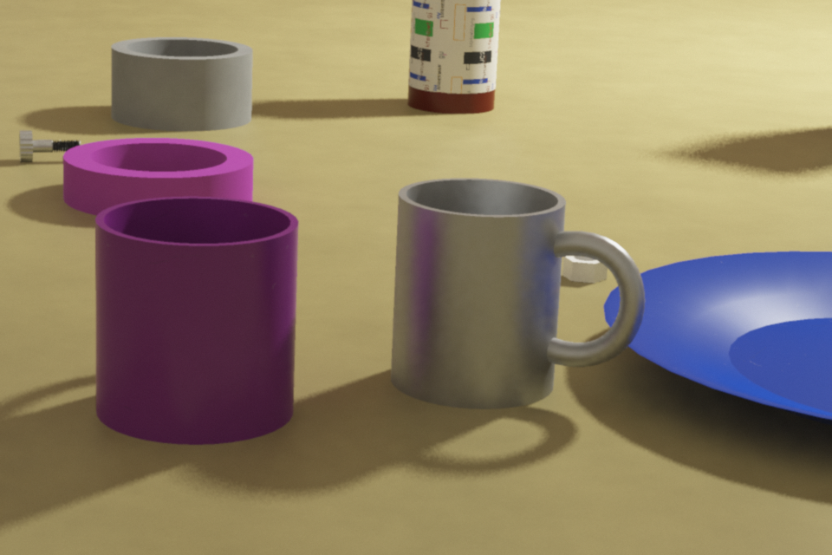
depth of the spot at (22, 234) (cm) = 96
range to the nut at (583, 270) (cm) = 92
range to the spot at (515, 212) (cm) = 78
